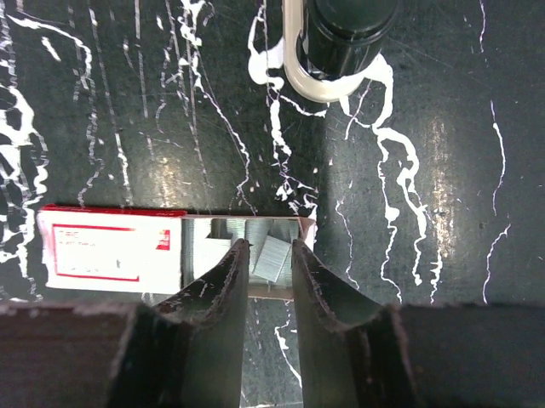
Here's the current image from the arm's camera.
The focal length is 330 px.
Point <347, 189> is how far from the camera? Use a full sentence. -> The distance between the camera and point <347, 189> comes out to 6.4 inches.
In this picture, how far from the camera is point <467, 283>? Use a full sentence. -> From the lens, point <467, 283> is about 6.7 inches away.
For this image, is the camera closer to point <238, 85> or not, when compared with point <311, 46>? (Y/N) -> N
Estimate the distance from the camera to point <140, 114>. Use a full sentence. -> Measured from the camera, point <140, 114> is 6.1 inches away.
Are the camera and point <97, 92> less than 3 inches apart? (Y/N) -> N
